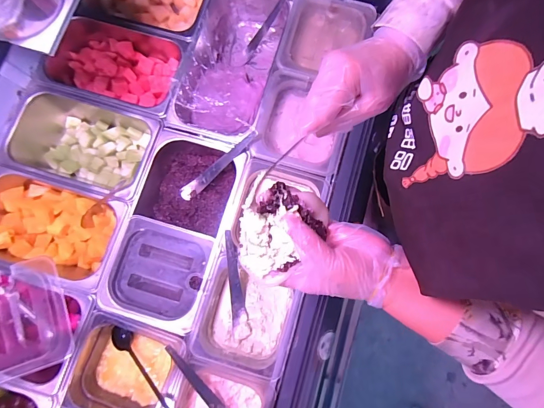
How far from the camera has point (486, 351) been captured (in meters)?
0.29

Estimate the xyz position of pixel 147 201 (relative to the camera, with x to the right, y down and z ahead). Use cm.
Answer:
(-24.0, -0.6, 65.2)

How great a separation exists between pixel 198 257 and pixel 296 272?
0.27 m

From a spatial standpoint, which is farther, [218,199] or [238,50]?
[238,50]

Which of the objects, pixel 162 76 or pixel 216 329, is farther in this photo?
pixel 162 76

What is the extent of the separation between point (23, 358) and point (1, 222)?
0.24m

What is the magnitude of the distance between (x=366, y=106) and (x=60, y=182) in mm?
546

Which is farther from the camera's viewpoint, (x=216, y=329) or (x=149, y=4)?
(x=149, y=4)

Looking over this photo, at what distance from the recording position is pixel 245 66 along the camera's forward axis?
2.347ft

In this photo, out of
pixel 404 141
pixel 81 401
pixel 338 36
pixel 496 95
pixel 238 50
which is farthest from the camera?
pixel 238 50

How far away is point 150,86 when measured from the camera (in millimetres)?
673

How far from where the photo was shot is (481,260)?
0.22m

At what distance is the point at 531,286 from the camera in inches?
7.40

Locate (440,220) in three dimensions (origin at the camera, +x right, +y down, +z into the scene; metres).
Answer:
(0.133, 0.013, 0.249)

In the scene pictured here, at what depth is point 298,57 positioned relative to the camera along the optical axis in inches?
24.19

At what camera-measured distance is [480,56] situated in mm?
228

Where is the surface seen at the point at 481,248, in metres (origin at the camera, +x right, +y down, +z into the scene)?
(0.146, 0.031, 0.218)

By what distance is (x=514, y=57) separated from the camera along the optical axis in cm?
20.4

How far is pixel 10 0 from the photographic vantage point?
15.71 inches

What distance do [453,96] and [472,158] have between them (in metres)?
0.06

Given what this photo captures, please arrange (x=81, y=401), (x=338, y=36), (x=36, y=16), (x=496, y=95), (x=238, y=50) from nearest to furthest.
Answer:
(x=496, y=95), (x=36, y=16), (x=81, y=401), (x=338, y=36), (x=238, y=50)

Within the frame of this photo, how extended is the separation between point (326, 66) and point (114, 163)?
1.683 ft

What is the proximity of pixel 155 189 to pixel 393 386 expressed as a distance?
4.105 ft
